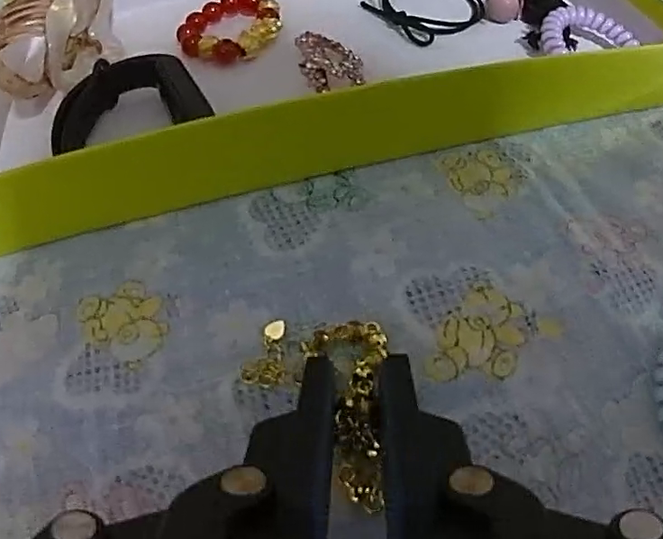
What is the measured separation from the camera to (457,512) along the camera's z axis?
7.4 cm

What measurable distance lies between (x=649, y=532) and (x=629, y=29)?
0.213 metres

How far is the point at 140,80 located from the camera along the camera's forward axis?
0.188m

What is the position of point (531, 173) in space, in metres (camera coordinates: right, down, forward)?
(0.063, -0.030, 0.165)

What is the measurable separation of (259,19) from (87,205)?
112 millimetres

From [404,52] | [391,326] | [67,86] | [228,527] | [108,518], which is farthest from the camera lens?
[404,52]

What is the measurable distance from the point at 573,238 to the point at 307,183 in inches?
3.20

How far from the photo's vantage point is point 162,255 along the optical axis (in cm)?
15.3

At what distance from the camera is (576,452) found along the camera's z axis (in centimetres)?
11.5

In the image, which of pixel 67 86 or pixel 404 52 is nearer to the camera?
pixel 67 86

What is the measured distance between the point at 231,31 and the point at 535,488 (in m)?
0.206

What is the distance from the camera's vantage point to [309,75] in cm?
19.6

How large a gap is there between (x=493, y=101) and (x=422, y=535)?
0.423ft

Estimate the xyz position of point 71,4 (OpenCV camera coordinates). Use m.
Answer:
(-0.092, -0.090, 0.161)

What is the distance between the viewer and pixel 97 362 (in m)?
0.134

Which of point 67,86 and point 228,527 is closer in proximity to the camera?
point 228,527

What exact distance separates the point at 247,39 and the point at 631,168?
15.0 cm

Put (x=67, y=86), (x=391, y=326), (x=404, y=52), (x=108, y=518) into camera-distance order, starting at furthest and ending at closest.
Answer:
(x=404, y=52) > (x=67, y=86) > (x=391, y=326) > (x=108, y=518)

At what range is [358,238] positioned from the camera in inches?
6.10

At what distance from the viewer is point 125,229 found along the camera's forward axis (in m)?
0.159

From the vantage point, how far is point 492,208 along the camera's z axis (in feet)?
0.519

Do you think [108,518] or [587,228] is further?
[587,228]

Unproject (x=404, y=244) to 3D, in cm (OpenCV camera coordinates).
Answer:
(2.0, -0.7, 15.2)
